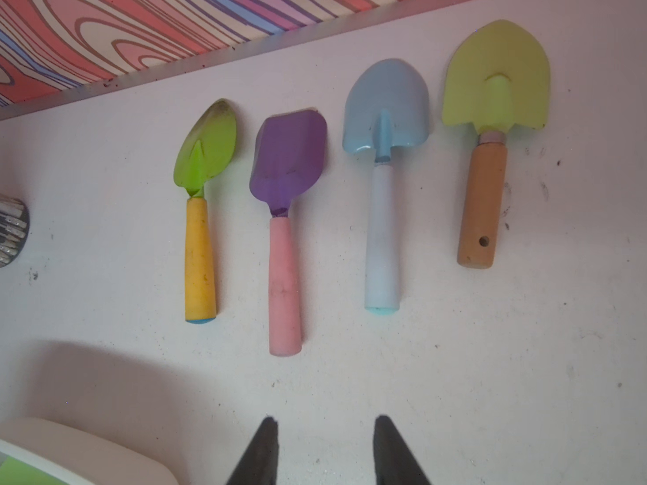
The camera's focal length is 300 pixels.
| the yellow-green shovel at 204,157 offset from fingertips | 11.1 centimetres left; 4.9 centimetres up; 21.9 centimetres forward. |
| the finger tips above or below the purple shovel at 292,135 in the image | Below. |
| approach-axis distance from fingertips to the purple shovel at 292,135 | 21.6 centimetres. |
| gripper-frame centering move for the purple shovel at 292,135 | 3.0 centimetres left; 6.6 centimetres up. |
